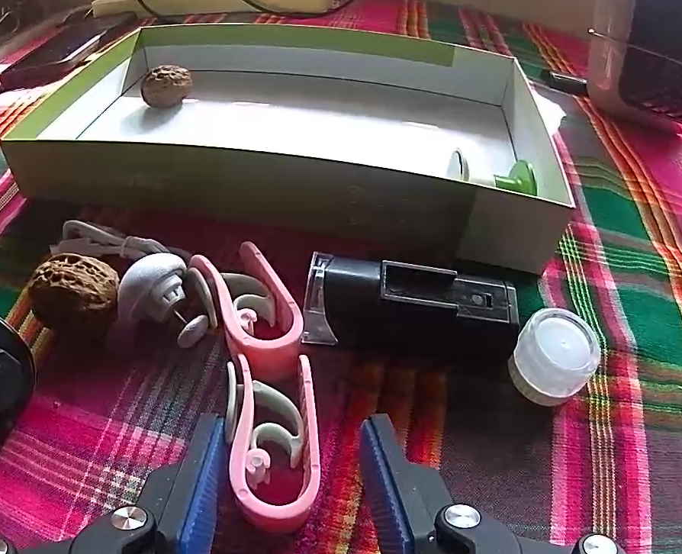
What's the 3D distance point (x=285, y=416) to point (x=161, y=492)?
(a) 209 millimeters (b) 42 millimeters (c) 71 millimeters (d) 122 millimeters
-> b
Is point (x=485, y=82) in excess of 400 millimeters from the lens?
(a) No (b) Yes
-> a
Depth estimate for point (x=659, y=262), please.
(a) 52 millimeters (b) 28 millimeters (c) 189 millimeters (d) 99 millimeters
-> c
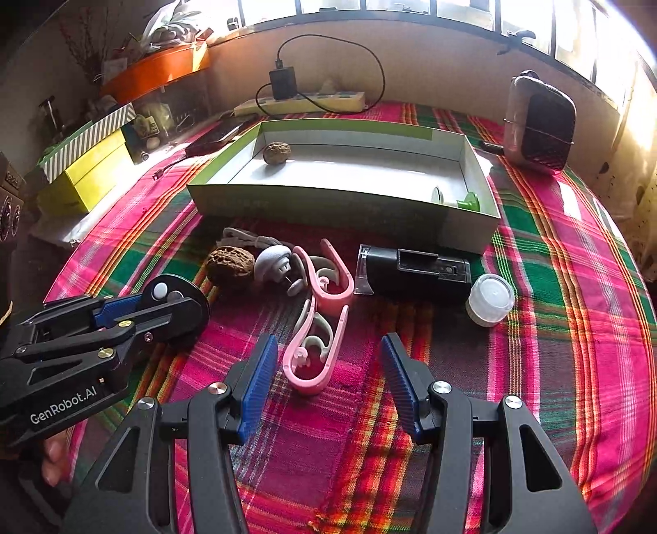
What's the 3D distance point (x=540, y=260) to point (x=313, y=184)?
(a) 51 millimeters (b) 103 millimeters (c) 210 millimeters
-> c
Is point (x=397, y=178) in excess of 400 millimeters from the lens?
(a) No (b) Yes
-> a
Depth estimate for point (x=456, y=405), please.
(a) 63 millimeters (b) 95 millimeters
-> a
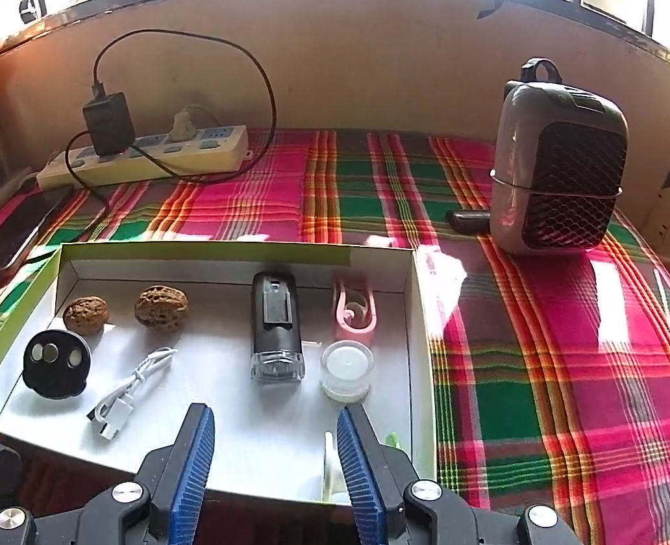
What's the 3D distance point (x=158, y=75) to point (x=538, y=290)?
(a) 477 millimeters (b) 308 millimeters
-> a
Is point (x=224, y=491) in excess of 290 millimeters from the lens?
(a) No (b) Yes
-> a
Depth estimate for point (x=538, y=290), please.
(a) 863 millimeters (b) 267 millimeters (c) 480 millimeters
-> b
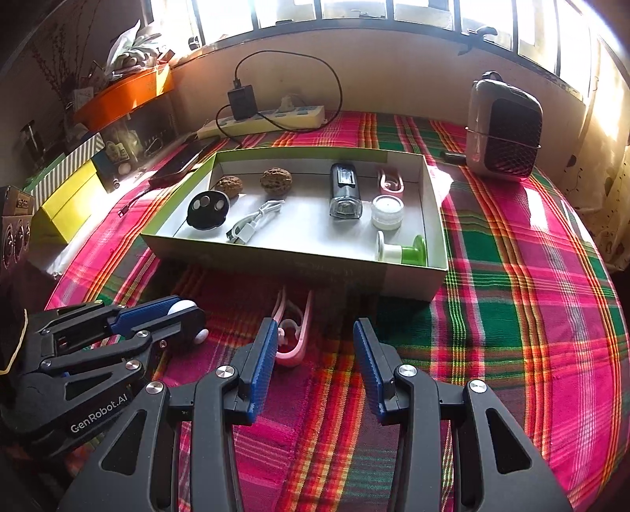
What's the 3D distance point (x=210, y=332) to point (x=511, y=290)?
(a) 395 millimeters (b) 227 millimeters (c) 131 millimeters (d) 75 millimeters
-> b
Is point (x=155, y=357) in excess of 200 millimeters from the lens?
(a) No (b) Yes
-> a
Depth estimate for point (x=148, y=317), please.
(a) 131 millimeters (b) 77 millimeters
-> a
